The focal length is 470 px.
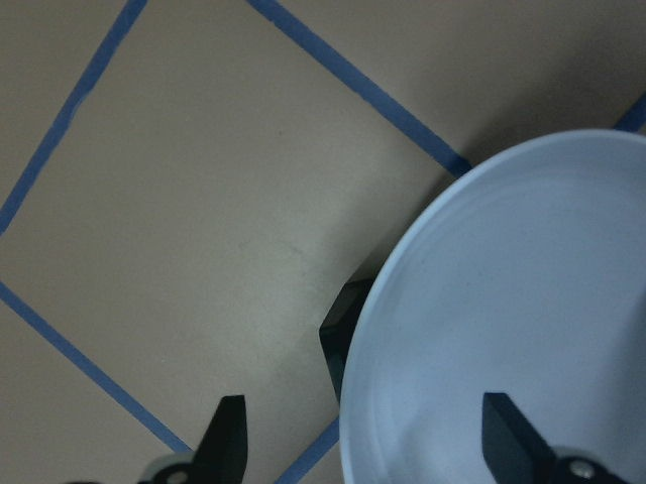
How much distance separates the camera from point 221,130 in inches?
9.68

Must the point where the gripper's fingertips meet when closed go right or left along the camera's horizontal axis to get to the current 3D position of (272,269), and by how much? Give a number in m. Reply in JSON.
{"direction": "left", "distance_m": 0.042}

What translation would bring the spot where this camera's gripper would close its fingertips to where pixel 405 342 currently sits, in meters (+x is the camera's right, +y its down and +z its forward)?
(0.024, -0.013, 0.051)

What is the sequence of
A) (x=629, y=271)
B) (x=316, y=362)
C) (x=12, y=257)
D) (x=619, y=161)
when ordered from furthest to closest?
(x=12, y=257)
(x=316, y=362)
(x=629, y=271)
(x=619, y=161)

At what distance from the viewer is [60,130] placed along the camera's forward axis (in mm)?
261

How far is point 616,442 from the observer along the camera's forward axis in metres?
0.214

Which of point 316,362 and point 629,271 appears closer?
point 629,271

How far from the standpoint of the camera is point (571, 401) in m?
0.218

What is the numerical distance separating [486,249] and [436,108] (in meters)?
0.072

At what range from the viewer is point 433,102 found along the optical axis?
226 millimetres

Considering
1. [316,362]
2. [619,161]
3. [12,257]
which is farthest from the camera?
[12,257]

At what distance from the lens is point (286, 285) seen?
25.4cm

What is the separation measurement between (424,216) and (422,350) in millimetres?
72

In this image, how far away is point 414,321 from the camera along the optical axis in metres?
0.211

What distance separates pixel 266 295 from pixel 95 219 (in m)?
0.108

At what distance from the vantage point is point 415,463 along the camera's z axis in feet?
0.702

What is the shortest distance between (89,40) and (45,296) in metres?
0.150

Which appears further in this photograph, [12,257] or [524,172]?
[12,257]

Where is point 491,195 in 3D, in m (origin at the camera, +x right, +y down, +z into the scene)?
(0.069, -0.020, 0.196)

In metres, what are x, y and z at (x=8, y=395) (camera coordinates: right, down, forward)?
(-0.203, 0.097, 0.298)

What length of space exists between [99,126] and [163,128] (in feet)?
0.124

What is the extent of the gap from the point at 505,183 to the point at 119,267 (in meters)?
0.211

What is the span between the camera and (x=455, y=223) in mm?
201

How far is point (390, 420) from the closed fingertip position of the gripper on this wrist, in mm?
57

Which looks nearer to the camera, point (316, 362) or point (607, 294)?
point (607, 294)

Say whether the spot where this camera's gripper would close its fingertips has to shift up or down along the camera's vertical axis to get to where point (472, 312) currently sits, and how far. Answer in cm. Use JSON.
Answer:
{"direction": "up", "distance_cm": 2.6}

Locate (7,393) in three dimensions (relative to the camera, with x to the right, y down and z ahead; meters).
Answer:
(-0.204, 0.096, 0.298)
